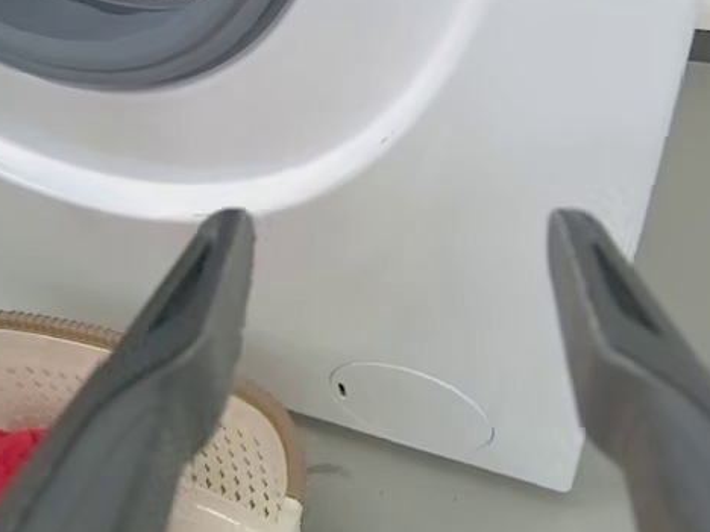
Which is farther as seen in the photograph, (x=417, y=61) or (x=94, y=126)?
(x=94, y=126)

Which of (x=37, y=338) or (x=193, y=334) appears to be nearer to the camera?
(x=193, y=334)

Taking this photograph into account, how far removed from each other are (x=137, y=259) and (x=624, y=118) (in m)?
0.33

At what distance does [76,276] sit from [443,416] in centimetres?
27.7

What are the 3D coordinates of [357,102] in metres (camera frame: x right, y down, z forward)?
(0.001, -0.077, 0.344)

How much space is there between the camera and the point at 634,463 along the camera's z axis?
8.2 centimetres

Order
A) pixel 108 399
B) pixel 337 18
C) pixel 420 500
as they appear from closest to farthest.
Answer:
pixel 108 399, pixel 337 18, pixel 420 500

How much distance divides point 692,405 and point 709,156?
0.79 m

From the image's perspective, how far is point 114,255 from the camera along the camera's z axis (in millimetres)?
501

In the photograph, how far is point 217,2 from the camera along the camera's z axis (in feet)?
1.07

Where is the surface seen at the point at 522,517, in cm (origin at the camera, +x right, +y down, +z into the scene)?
(12.2, 18.1, 55.4)

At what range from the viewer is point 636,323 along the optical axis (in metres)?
0.09

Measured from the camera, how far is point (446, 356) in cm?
45.2

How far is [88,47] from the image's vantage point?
38.6 centimetres

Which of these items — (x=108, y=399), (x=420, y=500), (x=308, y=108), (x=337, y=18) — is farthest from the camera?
(x=420, y=500)

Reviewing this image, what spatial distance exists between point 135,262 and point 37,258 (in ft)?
0.33

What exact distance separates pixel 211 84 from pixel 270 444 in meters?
0.23

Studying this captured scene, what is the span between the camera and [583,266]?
0.10 m

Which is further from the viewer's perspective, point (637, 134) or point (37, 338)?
point (37, 338)

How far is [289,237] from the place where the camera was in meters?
0.41

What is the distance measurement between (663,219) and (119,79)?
1.760 ft

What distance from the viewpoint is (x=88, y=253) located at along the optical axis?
51.1 cm

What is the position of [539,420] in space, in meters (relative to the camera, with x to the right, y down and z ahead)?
(0.115, 0.096, 0.472)
